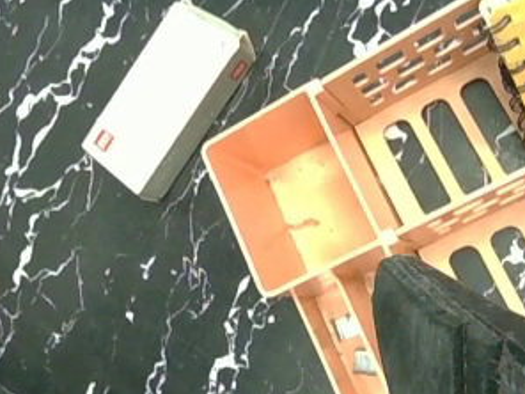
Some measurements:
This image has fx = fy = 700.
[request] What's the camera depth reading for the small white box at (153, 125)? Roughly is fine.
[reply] Approximately 43cm.
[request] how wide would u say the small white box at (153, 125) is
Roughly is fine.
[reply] Approximately 6cm.
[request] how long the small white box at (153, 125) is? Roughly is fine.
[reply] Approximately 12cm.
